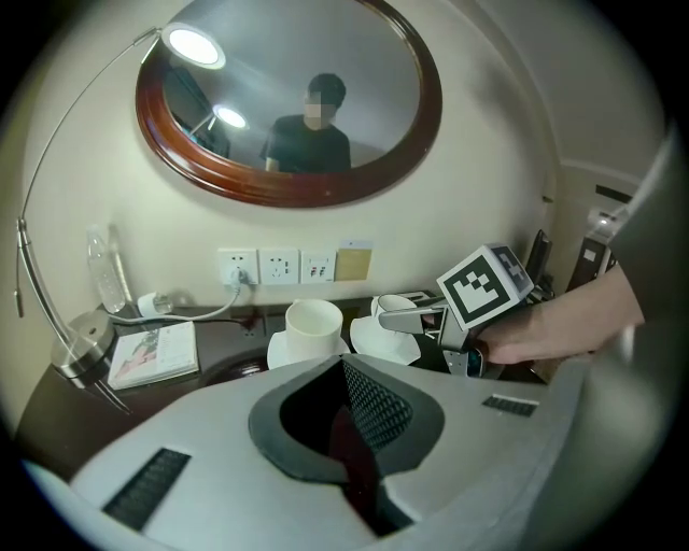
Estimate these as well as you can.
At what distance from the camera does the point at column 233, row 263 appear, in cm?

Maybe 32.9 cm.

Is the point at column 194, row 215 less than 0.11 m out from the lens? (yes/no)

no

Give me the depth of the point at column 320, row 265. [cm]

Looks like 40.7 cm.

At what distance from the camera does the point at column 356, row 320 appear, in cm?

Its depth is about 36.2 cm.

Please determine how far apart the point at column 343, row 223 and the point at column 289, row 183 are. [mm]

About 159 mm apart.

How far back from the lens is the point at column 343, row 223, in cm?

Approximately 39.2 cm.

